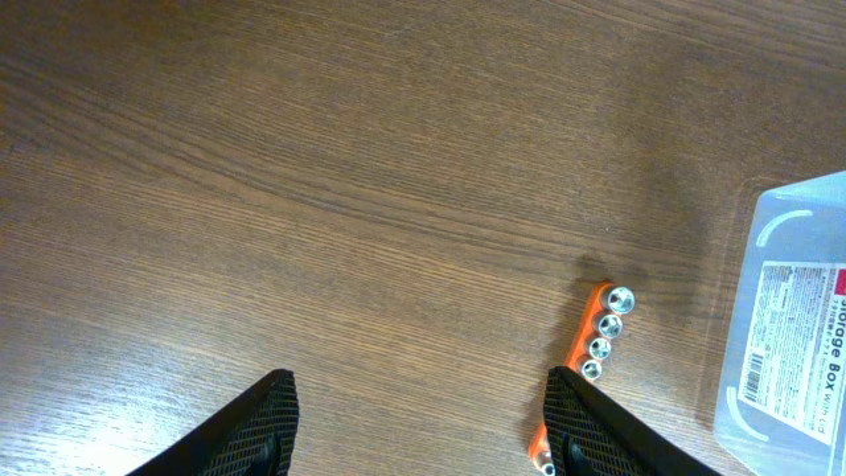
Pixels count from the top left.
For alignment with the label located at (x=795, y=361), what lateral step should the arm take? Report lengths in mm.
right by 173 millimeters
From the camera, how far is the label located at (x=795, y=361)? Report lengths in mm.
~197 millimeters
